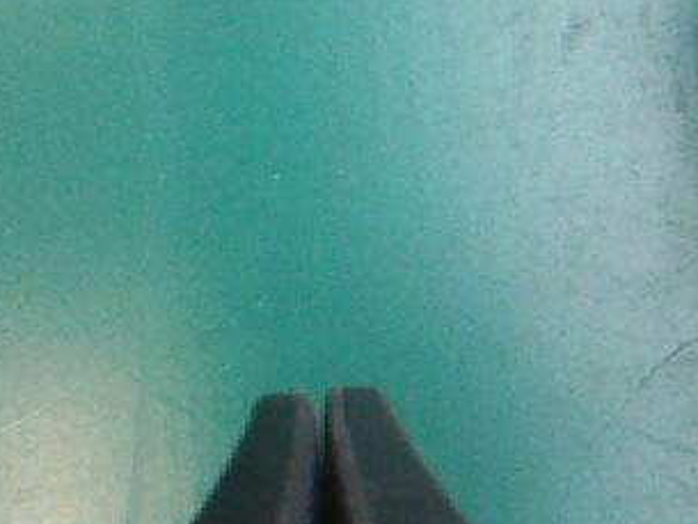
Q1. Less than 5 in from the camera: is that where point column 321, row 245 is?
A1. No

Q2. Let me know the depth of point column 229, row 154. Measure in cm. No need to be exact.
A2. 31 cm

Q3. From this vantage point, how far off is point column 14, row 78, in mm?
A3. 313 mm

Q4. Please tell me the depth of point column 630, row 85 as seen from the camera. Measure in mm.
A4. 301 mm

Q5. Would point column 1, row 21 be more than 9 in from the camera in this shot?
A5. Yes

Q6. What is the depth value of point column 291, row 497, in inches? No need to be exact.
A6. 4 in

